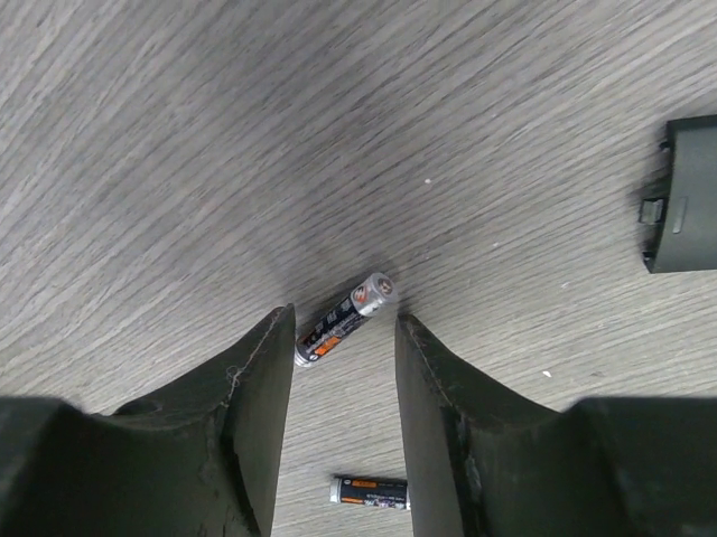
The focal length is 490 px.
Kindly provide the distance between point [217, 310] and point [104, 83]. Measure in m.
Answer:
0.07 meters.
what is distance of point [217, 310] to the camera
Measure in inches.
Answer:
6 inches.
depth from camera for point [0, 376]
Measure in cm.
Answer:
20 centimeters.
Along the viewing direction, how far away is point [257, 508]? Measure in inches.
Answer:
4 inches.
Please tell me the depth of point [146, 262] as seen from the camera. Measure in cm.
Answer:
15 centimeters.
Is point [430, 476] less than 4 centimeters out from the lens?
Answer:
No.
